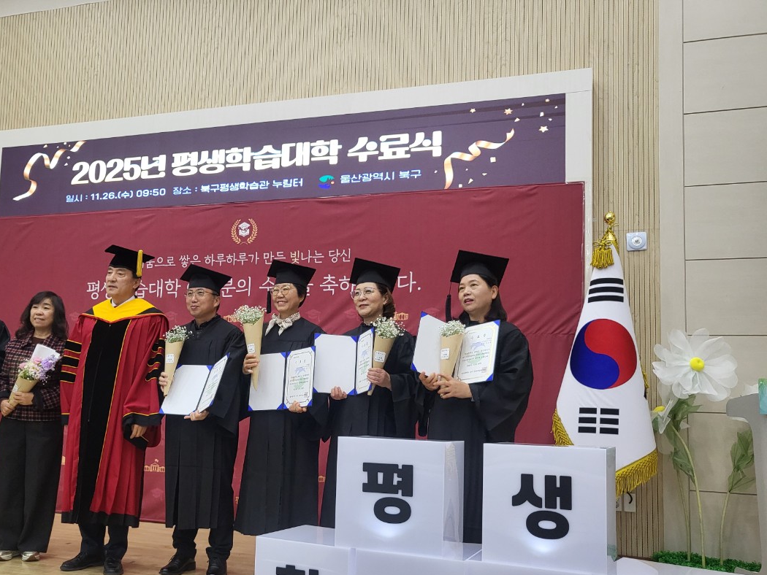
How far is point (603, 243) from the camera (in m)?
4.340
